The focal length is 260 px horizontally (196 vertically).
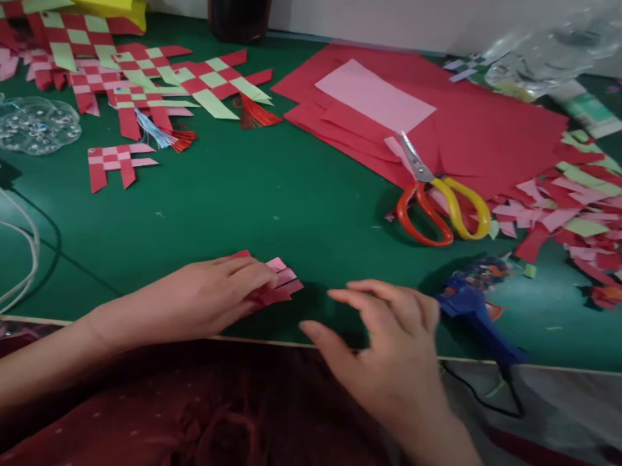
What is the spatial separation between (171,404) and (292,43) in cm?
57.7

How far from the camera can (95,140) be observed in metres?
0.260

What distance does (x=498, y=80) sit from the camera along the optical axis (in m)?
0.443

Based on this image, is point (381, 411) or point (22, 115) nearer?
point (381, 411)

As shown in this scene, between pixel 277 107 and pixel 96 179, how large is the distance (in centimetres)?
26.2

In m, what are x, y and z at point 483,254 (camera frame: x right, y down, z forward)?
(0.195, 0.032, 0.368)

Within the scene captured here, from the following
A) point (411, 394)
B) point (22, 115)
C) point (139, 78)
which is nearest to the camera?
point (411, 394)

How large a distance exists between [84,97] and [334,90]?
334 mm

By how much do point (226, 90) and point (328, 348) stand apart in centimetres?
40.7

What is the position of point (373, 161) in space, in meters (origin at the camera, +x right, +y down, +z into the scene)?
(0.074, -0.122, 0.357)

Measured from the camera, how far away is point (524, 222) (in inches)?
15.73

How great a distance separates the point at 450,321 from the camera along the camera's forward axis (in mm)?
321

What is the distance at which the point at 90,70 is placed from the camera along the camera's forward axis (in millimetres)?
273

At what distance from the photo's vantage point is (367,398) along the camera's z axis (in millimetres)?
208

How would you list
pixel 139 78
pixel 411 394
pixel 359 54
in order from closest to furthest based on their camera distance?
pixel 411 394 → pixel 139 78 → pixel 359 54

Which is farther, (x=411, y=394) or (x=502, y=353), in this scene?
(x=502, y=353)

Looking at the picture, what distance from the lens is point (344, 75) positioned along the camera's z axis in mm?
384

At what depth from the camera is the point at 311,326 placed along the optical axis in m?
0.221

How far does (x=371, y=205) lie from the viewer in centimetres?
34.2

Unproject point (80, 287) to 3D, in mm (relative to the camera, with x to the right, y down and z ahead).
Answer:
(-234, 75, 224)

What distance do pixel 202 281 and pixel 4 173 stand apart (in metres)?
0.291

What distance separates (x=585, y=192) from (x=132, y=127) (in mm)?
577

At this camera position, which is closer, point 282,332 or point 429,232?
point 282,332
